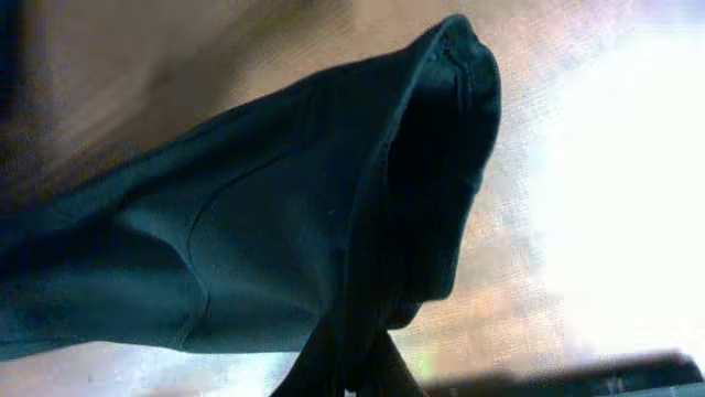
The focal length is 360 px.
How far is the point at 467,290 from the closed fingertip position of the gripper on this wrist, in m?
0.19

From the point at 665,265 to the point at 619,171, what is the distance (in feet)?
0.23

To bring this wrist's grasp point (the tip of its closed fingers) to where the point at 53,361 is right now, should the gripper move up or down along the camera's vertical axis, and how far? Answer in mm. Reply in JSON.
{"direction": "down", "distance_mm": 172}

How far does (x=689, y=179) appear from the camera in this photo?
0.19 meters

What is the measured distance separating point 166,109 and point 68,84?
0.09 meters

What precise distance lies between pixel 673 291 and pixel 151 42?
1.227ft

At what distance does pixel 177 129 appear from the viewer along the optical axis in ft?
0.86

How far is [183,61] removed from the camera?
239 millimetres

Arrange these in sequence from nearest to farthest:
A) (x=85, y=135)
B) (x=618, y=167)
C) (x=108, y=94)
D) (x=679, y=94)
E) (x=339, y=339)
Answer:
(x=339, y=339)
(x=679, y=94)
(x=618, y=167)
(x=108, y=94)
(x=85, y=135)

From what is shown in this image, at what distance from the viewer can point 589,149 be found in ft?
0.66

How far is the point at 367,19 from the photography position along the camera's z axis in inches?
7.95

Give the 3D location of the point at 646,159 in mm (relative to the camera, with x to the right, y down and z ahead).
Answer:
(164, -21, 196)

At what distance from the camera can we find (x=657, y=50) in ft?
0.58

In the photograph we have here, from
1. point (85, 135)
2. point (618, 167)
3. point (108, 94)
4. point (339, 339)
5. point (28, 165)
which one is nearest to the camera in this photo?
point (339, 339)

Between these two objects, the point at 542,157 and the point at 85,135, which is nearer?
the point at 542,157

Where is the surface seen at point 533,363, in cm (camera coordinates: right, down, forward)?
(13.9, 12.6, 26.8)

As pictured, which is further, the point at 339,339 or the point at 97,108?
the point at 97,108

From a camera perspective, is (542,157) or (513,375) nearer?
(542,157)

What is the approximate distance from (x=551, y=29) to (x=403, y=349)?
247 millimetres

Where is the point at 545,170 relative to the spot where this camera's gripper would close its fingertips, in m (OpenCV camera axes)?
(0.117, -0.051, 0.116)

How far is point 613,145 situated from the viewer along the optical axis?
0.20m

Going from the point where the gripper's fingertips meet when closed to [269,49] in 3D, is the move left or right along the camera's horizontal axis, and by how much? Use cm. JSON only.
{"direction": "left", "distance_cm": 5.0}

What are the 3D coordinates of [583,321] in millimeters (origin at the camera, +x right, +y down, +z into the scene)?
(161, 86, 244)

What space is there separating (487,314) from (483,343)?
0.092 ft

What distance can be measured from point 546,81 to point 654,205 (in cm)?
9.7

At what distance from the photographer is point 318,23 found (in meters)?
0.21

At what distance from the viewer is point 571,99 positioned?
0.19m
